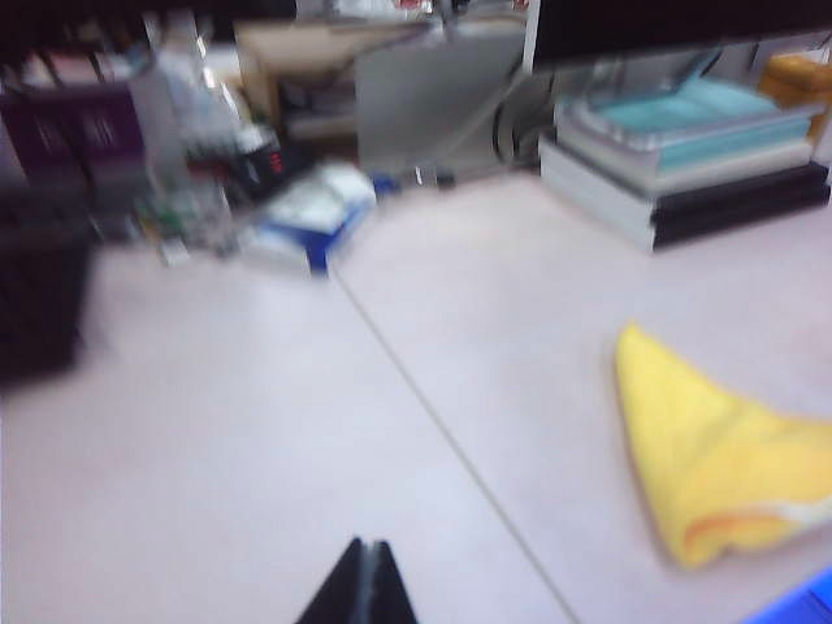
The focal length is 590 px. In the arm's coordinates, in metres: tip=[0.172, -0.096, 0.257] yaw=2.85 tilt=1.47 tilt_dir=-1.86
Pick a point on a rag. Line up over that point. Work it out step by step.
Rag: pixel (715, 455)
Spot straight below the gripper: below the image
Error right in the image ≈ 0.186 m
Error up in the image ≈ 0.203 m
Image right, in the arm's axes = (cos(yaw), sin(yaw)) = (cos(2.85), sin(2.85)) = (-0.958, 0.287)
Image up, in the arm's axes = (-sin(yaw), cos(yaw)) = (-0.287, -0.958)
Move = error right · image right + error up · image up = 0.186 · (-0.958, 0.287) + 0.203 · (-0.287, -0.958) = (-0.236, -0.141) m
Target = tip + move = (0.172, -0.096) + (-0.236, -0.141) = (-0.064, -0.237) m
Length of the move = √((-0.236)² + (-0.141)²) = 0.275 m
Lined up before the move (within 0.02 m)? 0.275 ≥ 0.02, so no
